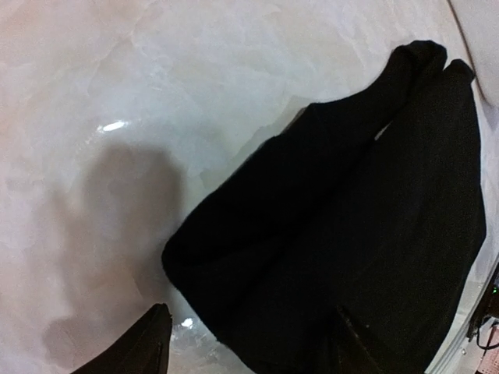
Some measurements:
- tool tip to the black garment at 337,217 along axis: 35 millimeters
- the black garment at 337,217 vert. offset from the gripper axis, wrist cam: 25 millimeters up
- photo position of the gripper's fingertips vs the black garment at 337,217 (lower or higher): Lower
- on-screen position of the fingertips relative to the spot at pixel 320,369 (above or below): Above
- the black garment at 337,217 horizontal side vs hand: Right
